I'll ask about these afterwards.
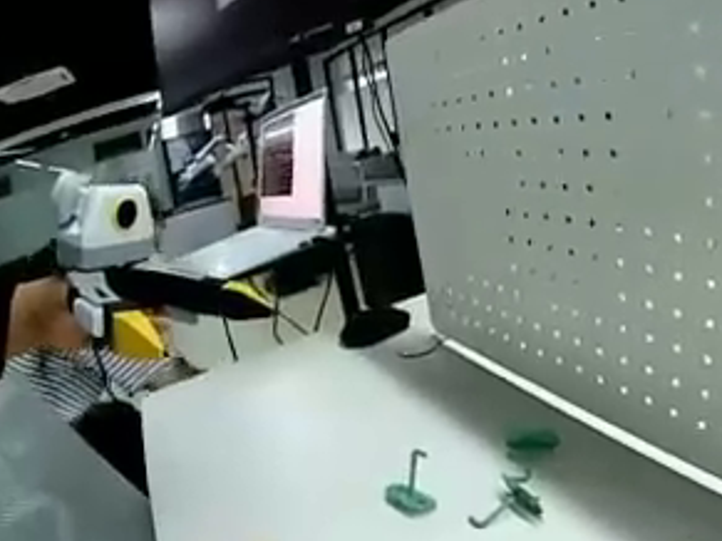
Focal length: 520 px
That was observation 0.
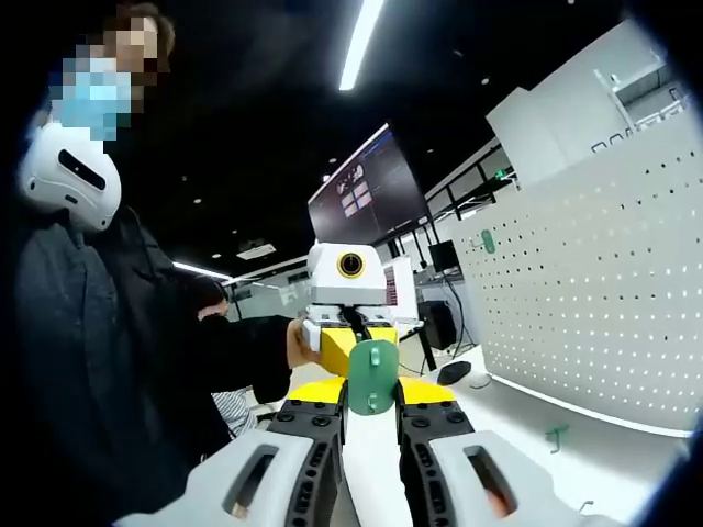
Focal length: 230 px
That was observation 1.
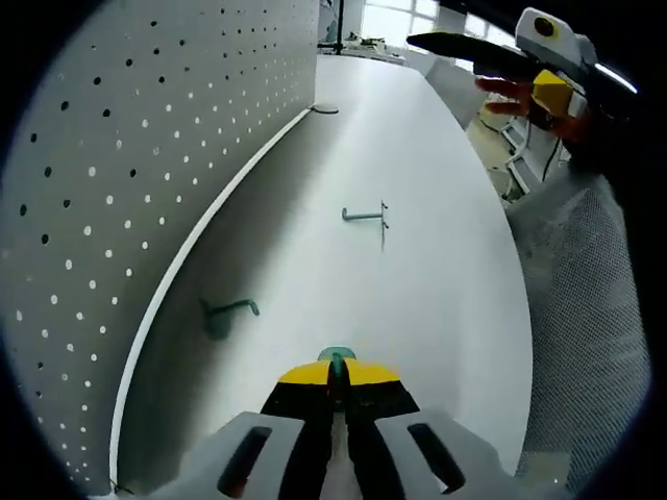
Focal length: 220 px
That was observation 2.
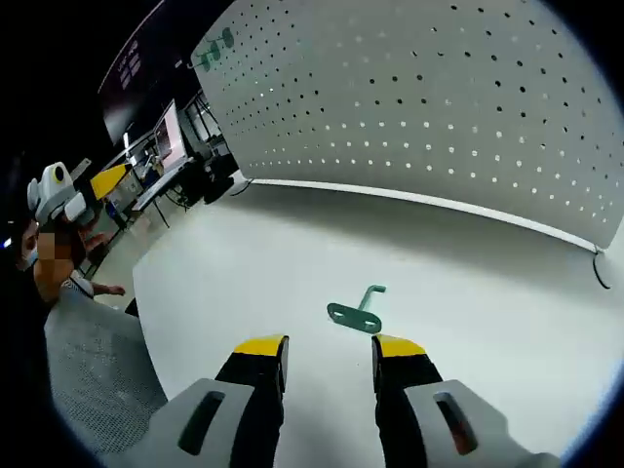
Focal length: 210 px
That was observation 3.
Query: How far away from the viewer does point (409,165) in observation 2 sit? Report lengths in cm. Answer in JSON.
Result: {"answer_cm": 28.3}
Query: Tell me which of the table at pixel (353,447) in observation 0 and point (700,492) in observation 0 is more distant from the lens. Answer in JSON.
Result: {"answer": "table at pixel (353,447) in observation 0"}
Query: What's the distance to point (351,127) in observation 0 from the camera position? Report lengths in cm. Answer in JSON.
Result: {"answer_cm": 592.7}
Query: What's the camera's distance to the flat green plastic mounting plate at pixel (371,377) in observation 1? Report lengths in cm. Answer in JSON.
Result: {"answer_cm": 10.3}
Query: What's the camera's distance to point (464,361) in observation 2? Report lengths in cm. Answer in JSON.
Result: {"answer_cm": 14.5}
